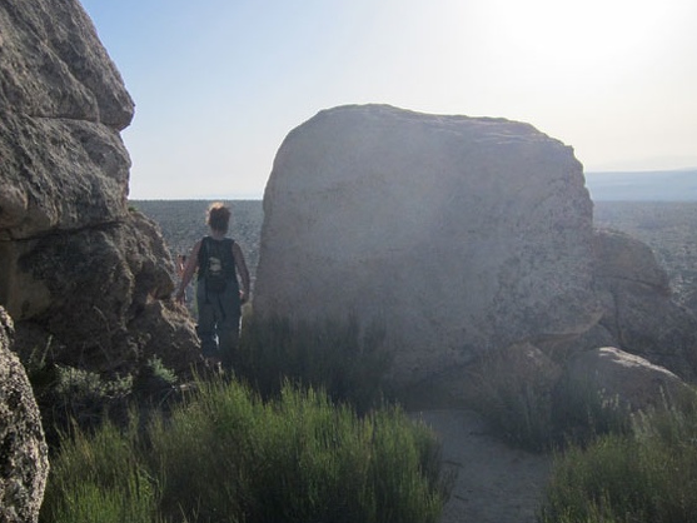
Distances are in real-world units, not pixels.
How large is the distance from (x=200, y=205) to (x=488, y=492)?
214ft

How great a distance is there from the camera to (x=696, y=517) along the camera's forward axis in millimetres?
3444

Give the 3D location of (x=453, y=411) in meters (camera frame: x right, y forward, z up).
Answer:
(0.92, 6.86, -1.32)

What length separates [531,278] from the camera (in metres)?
7.42

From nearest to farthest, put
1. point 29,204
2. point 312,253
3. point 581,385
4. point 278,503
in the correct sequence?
point 278,503
point 29,204
point 581,385
point 312,253

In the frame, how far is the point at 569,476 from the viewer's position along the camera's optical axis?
411 cm

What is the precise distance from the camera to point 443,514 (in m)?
4.65

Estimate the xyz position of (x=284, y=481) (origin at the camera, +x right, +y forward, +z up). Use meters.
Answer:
(-0.30, 3.62, -1.03)

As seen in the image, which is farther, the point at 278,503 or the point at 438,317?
the point at 438,317

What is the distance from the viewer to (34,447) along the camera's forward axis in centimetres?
267

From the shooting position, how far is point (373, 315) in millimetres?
7581

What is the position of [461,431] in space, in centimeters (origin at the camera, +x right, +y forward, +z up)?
(91, 633, -138)

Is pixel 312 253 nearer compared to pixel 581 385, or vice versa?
pixel 581 385

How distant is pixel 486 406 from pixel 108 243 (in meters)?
3.30

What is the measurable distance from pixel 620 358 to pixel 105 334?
4.64 m

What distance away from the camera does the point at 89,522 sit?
115 inches

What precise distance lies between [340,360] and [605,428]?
218 centimetres

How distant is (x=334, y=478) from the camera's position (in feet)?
11.9

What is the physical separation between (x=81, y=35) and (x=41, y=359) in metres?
3.12

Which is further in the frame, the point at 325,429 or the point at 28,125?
the point at 28,125

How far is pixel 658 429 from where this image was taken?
5.11 meters

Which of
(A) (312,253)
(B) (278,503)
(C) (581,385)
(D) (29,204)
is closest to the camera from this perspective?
(B) (278,503)

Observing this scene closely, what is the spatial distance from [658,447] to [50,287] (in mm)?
3813
